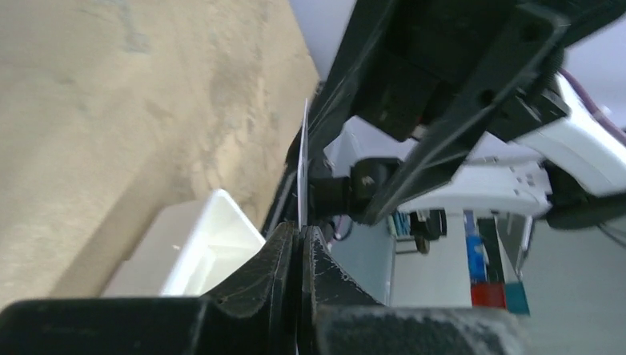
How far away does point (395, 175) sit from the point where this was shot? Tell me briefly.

It's 0.166 meters away.

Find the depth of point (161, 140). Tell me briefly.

It's about 0.312 meters away.

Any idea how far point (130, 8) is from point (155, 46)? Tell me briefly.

That's roughly 0.035 meters.

